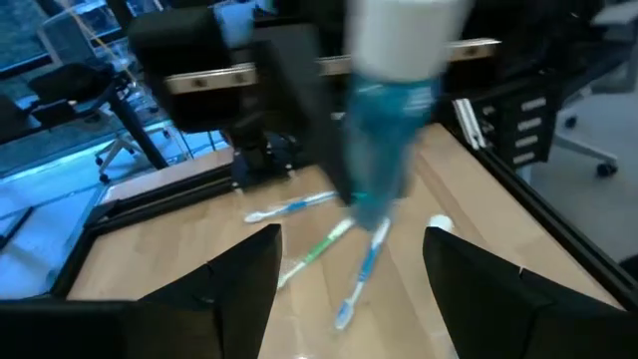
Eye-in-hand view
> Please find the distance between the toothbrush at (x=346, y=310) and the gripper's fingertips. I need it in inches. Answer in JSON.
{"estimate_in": 11.7}
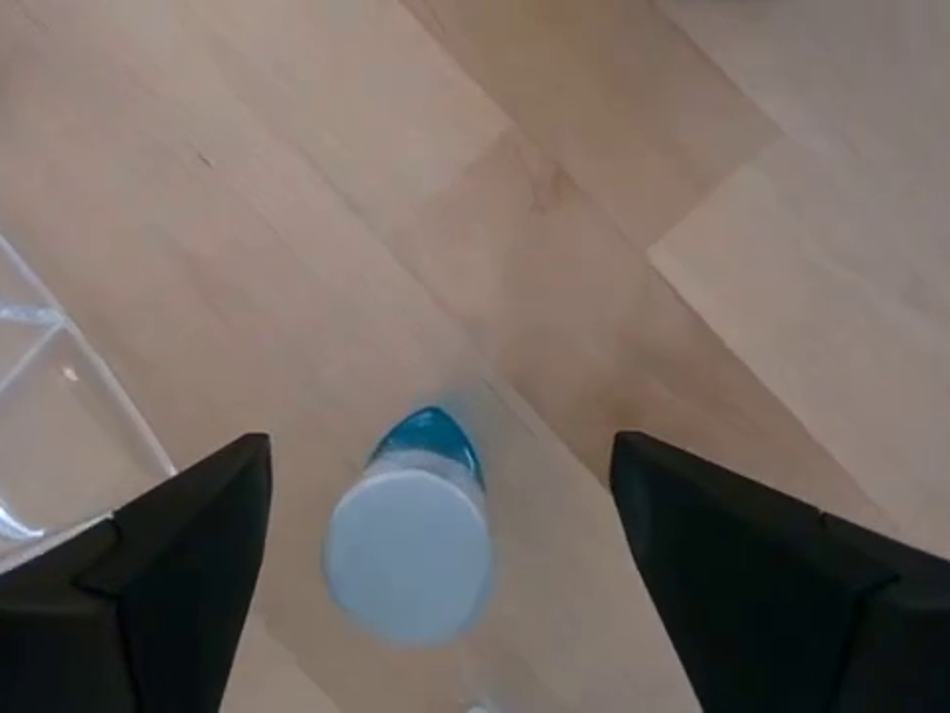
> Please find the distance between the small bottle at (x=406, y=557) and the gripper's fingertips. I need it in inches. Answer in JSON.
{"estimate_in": 1.2}
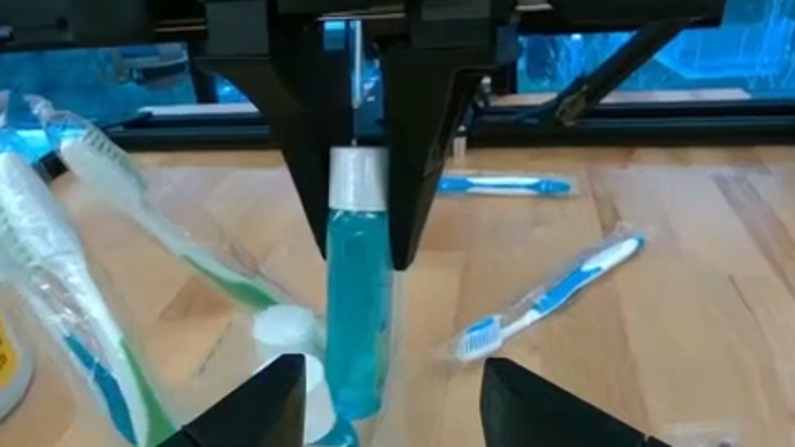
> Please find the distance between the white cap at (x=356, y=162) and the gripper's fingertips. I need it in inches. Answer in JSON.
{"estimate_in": 3.9}
